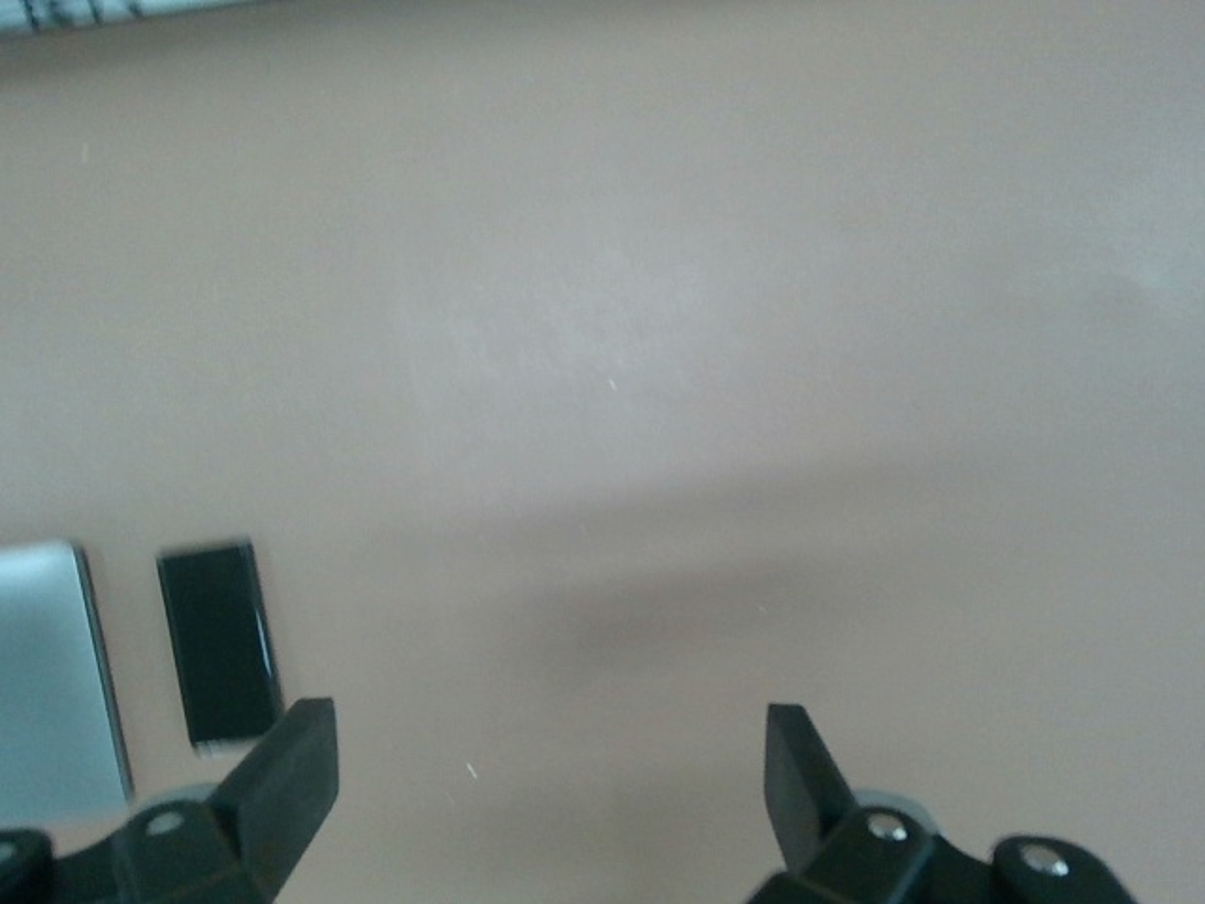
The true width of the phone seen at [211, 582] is 0.076m.
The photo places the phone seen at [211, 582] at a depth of 0.553m.
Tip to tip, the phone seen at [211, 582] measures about 0.155m.
